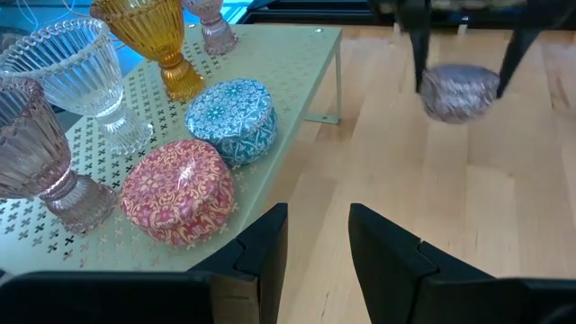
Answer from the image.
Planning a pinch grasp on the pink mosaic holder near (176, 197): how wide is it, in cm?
Around 5.7 centimetres, I'd say.
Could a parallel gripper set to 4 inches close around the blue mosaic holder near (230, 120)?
yes
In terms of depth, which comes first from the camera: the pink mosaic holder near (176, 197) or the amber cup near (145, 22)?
The closer one is the pink mosaic holder.
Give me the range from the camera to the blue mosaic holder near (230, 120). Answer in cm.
It's about 19.0 centimetres away.
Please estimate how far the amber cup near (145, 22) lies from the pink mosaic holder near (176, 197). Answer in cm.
About 14.9 centimetres.
